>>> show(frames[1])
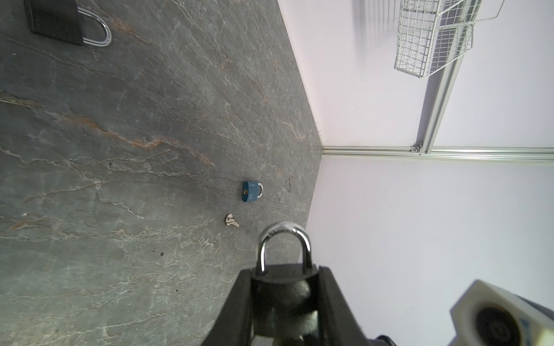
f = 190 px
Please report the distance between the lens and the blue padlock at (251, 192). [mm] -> Approximately 387 millimetres
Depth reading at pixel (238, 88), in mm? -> Approximately 357 millimetres
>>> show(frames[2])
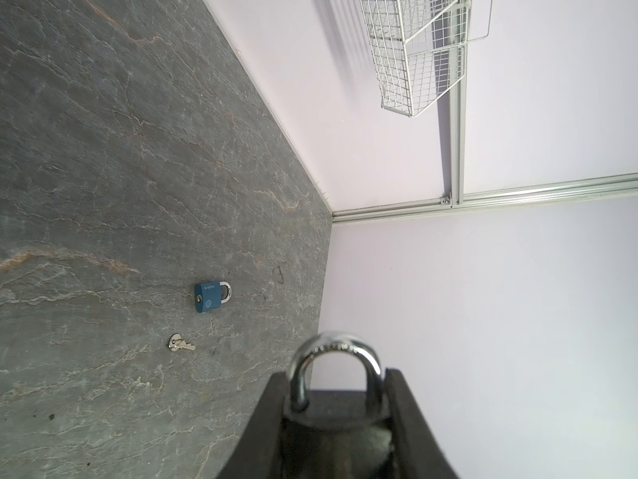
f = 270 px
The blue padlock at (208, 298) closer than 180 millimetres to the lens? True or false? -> False
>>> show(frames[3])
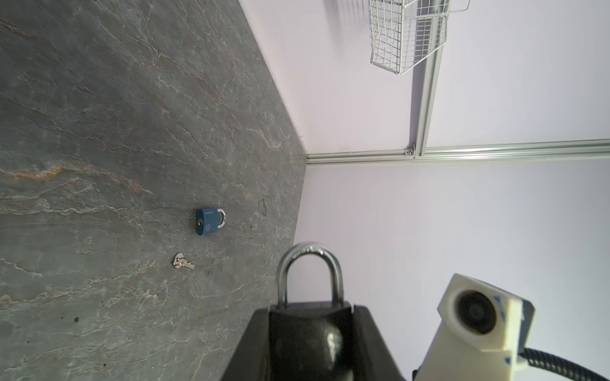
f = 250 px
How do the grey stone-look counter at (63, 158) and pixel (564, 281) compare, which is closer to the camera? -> The grey stone-look counter at (63, 158)
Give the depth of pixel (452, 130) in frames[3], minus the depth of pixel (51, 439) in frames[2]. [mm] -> 492 millimetres
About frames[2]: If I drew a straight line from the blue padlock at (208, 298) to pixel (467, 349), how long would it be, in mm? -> Approximately 600 millimetres
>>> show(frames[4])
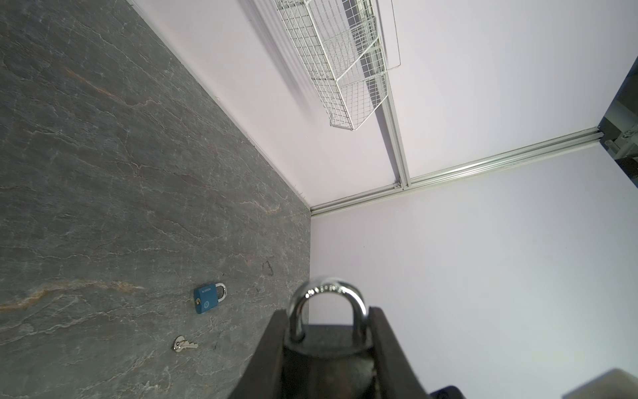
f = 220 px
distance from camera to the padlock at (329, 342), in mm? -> Approximately 80 millimetres
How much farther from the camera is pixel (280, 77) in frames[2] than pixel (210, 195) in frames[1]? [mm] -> 256 millimetres
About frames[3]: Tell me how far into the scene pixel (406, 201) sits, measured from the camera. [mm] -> Approximately 799 millimetres
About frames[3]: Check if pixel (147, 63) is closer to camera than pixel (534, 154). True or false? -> True
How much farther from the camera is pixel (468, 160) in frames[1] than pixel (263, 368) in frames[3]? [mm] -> 625 millimetres
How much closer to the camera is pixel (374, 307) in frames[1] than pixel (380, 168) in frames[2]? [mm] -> 153 millimetres
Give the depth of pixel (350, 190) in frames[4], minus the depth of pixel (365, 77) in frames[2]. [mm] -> 346 millimetres
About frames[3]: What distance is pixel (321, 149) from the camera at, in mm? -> Approximately 928 millimetres
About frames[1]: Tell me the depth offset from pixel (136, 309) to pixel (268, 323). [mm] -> Approximately -149 millimetres
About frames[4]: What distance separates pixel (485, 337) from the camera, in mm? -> Approximately 576 millimetres
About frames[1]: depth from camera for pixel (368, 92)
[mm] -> Approximately 639 millimetres
